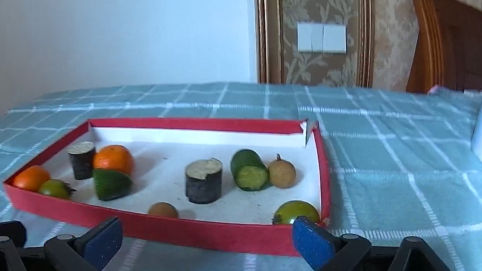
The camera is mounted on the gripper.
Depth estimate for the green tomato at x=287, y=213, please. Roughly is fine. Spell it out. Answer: twenty centimetres
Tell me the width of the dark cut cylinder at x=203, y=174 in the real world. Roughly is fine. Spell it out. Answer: three centimetres
